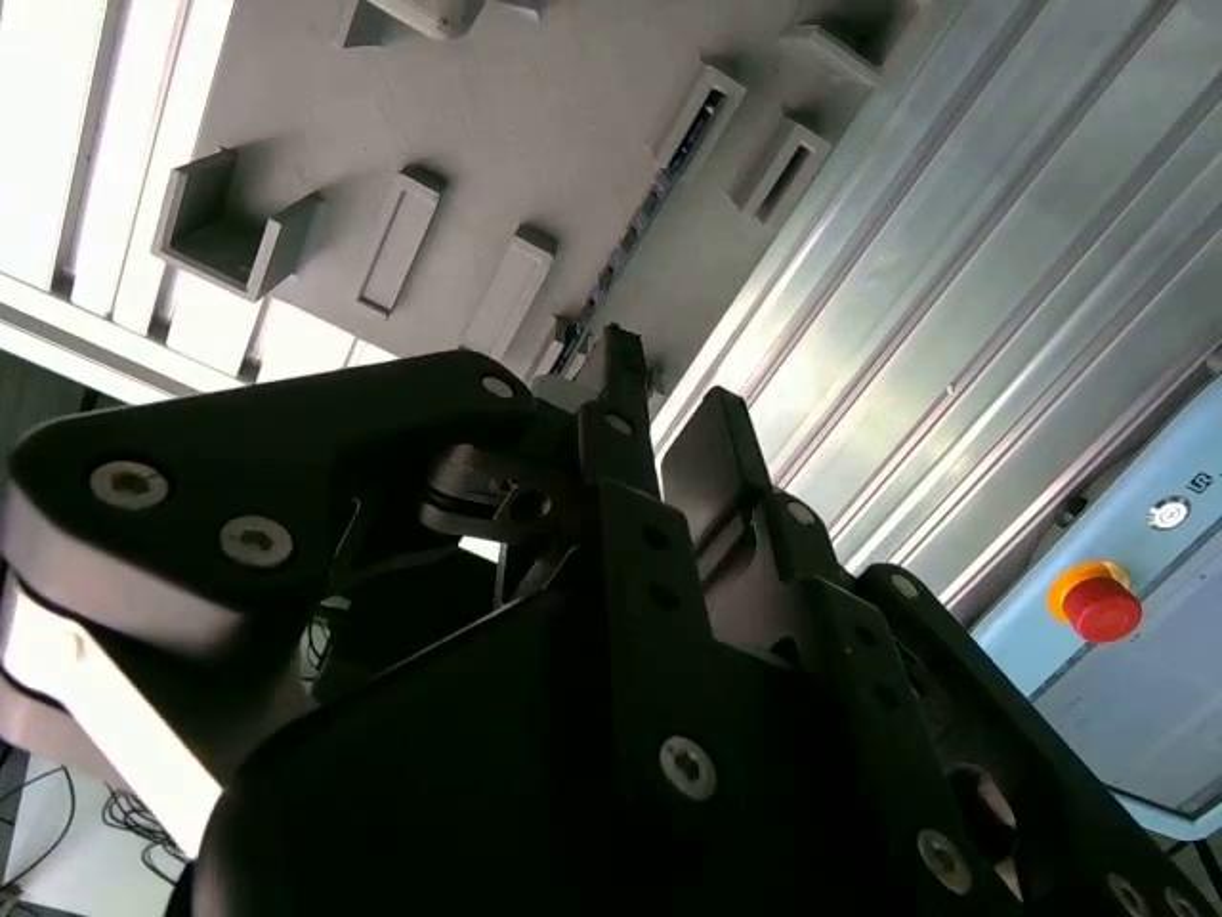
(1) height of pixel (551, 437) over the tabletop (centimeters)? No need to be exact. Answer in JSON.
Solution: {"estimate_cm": 19}
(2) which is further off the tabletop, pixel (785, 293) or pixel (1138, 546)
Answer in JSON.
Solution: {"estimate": "pixel (1138, 546)"}
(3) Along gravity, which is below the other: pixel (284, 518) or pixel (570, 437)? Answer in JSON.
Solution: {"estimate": "pixel (570, 437)"}
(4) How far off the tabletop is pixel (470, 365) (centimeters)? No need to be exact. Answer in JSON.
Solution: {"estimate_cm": 19}
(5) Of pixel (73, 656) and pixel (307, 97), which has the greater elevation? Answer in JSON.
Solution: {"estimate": "pixel (73, 656)"}
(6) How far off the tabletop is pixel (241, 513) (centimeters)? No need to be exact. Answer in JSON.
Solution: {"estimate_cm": 24}
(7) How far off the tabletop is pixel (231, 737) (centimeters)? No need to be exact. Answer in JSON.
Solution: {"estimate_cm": 25}
